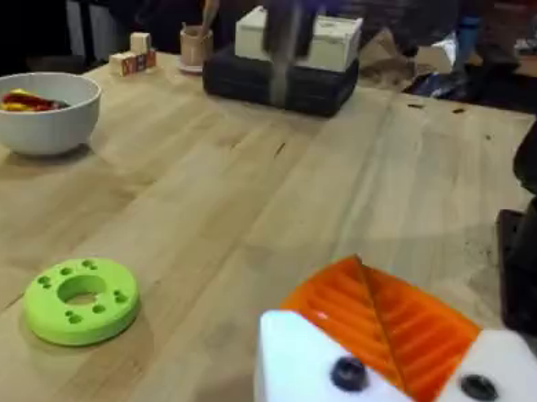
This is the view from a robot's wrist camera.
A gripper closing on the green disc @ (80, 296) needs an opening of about 84 mm.
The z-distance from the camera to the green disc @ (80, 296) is 417 mm.
